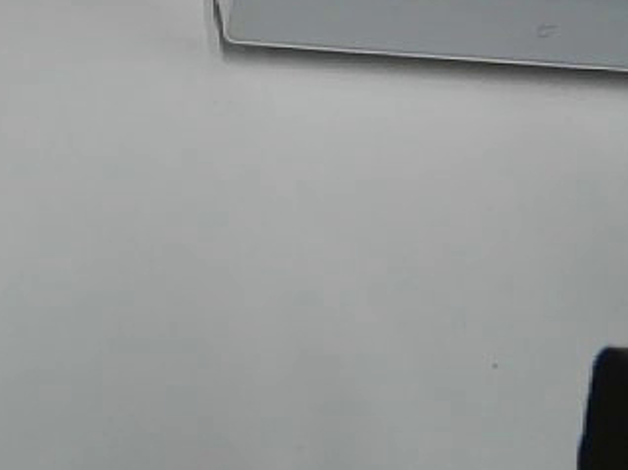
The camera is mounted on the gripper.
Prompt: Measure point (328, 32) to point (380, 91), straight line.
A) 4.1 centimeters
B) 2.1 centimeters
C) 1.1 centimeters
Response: A) 4.1 centimeters

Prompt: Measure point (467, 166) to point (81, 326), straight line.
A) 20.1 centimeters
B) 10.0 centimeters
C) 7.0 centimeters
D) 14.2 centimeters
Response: A) 20.1 centimeters

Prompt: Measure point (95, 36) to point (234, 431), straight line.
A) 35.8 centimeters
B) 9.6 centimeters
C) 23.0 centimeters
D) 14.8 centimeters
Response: C) 23.0 centimeters

